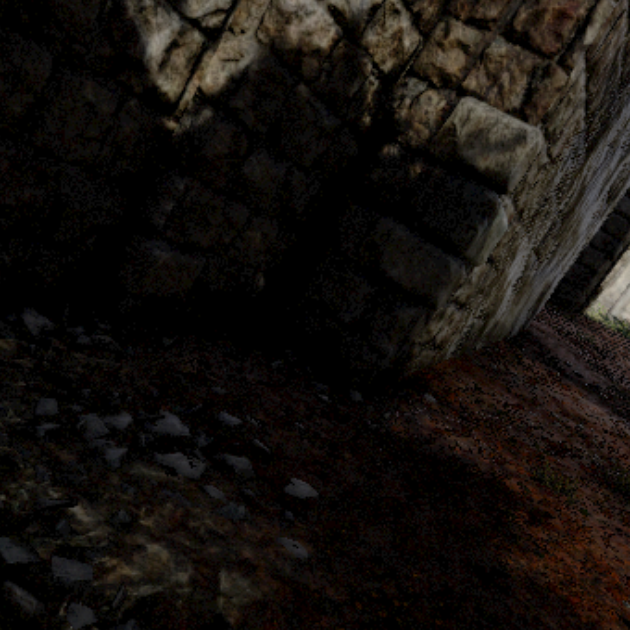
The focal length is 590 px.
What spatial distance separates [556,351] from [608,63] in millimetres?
5296

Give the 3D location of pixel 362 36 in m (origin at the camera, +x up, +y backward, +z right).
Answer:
(1.54, -3.67, 0.26)

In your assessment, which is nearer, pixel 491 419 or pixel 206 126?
pixel 206 126

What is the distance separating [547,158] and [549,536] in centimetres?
277

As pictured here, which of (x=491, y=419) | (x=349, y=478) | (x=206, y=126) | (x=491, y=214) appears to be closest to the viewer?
(x=349, y=478)

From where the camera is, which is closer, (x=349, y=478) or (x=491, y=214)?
(x=349, y=478)

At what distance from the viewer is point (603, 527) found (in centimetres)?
365

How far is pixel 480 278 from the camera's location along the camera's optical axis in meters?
5.15

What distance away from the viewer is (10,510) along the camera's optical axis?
1.69 meters

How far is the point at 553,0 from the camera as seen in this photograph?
13.1ft

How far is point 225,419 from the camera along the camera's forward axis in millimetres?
2833

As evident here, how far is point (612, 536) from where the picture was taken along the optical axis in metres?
3.56

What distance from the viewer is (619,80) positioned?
198 inches

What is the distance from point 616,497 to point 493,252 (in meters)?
2.08

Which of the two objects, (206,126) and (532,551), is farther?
(206,126)

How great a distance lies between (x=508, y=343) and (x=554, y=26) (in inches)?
190

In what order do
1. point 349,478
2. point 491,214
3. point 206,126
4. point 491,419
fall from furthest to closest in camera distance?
point 491,419 → point 491,214 → point 206,126 → point 349,478

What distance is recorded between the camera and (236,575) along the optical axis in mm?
1830

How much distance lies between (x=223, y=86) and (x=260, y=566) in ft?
7.88

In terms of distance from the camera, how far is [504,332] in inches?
310

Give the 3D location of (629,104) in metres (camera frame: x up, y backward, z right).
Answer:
(1.80, -5.77, 2.79)

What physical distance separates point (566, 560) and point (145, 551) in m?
2.28

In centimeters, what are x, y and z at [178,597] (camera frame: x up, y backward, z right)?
(-84, -163, -40)
